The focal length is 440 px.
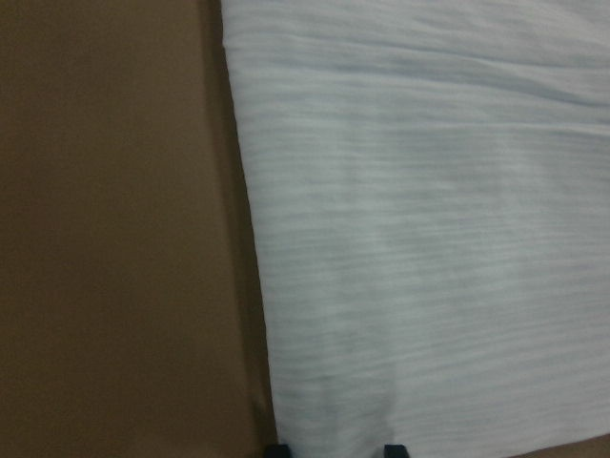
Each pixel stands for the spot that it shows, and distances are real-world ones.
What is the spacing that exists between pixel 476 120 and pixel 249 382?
13.0 centimetres

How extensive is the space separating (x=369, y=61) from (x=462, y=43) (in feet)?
0.14

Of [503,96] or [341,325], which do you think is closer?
[341,325]

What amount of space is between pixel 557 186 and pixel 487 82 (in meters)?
0.05

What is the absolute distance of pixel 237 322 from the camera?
151mm

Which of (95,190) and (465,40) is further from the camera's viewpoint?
(465,40)

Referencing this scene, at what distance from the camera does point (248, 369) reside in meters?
0.15

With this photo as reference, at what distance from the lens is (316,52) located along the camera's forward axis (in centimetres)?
15.4

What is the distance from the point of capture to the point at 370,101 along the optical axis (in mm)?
161

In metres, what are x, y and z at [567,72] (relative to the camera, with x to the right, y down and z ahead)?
(0.112, -0.068, 0.188)

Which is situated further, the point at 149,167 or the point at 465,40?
the point at 465,40

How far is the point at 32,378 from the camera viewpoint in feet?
0.44

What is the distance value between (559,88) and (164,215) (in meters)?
0.17

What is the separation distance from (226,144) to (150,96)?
29 mm

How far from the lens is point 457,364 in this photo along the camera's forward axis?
16.2 centimetres

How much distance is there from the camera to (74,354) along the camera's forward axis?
0.451 ft

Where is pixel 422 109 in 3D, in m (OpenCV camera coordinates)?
(0.044, -0.046, 0.168)

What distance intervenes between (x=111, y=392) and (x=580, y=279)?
0.18 metres

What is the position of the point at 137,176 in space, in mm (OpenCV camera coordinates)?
(-55, -18, 146)

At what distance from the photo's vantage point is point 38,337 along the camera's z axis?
135 millimetres

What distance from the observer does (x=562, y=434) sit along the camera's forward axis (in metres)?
0.17
